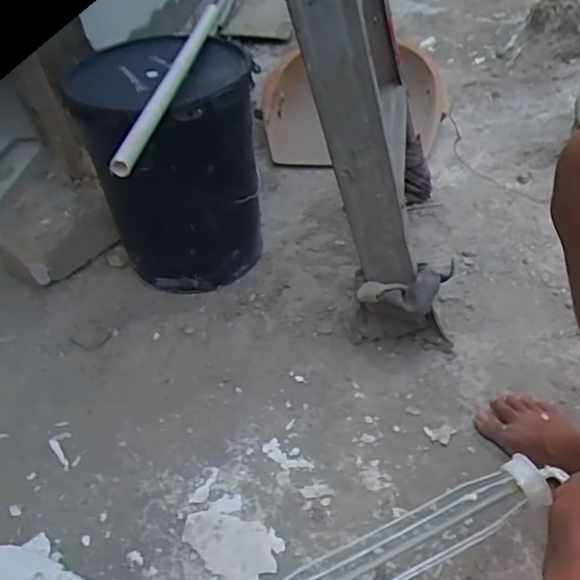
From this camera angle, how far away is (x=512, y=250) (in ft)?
3.26

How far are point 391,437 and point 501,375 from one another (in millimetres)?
198

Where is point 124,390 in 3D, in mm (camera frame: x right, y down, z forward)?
(-256, 156, 819)

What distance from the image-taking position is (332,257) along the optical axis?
3.348 feet

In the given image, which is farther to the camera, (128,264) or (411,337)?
(128,264)

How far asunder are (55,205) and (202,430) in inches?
20.38

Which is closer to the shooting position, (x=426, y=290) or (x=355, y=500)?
(x=355, y=500)

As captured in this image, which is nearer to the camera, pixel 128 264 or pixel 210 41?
pixel 210 41

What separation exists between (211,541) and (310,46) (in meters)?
0.58

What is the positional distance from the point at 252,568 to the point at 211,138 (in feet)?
1.88

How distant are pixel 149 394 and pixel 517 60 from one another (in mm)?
1456

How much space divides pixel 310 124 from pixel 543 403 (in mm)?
943

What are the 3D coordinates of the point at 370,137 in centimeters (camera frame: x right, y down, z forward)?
(9.8, -18.5, 63.9)

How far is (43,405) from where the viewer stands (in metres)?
0.82

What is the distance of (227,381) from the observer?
0.81 meters

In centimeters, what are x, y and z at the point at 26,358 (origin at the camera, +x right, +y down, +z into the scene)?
(-45.4, 11.9, 91.0)

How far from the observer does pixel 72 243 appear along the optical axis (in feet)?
3.29

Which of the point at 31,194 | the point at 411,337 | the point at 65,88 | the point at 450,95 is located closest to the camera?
the point at 65,88

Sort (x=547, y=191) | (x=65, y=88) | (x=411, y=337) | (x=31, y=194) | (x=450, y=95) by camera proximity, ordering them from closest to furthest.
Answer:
(x=65, y=88)
(x=411, y=337)
(x=31, y=194)
(x=547, y=191)
(x=450, y=95)

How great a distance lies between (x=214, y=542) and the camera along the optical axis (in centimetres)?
63.7

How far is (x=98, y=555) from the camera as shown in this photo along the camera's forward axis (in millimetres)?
642

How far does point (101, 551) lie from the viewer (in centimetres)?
64.6

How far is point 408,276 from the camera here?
75.5 centimetres
